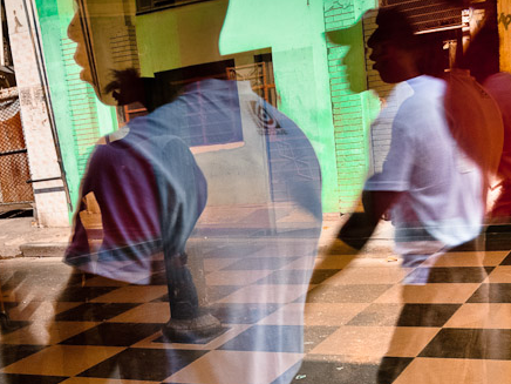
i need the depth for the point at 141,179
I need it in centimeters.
The distance between the lens and the point at 141,179 is 283.6 centimeters.
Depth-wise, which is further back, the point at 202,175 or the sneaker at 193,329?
Comparing how far the point at 202,175 and the sneaker at 193,329 are from the camera, the farther is the sneaker at 193,329.
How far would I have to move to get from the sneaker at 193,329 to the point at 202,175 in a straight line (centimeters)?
distance from the sneaker at 193,329 to the point at 202,175 is roughly 140.6 centimeters
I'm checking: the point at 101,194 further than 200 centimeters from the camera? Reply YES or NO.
YES
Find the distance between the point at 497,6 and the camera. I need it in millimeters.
From the lens, the point at 497,6 is about 1976 millimeters away.
